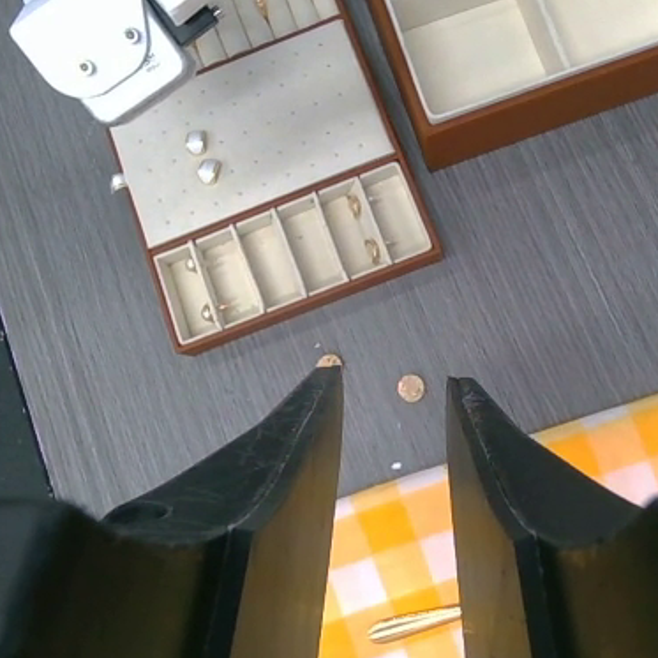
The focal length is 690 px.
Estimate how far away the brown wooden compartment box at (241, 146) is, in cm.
38.9
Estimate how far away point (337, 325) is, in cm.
39.4
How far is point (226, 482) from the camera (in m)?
0.085
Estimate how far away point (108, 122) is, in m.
0.250
